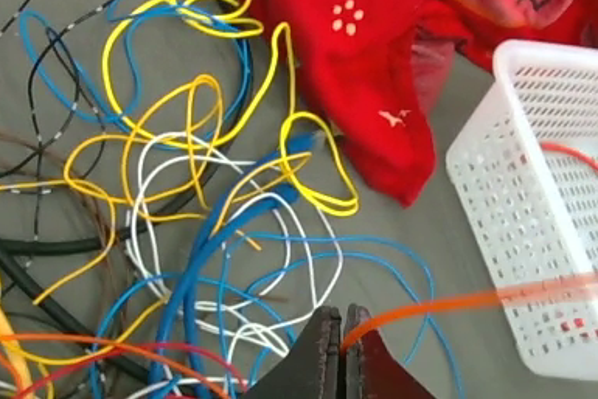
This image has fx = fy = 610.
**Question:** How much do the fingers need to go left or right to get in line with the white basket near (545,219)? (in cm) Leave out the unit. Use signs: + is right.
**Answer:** 13.3

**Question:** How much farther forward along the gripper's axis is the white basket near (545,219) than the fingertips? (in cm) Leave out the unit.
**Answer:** 19.0

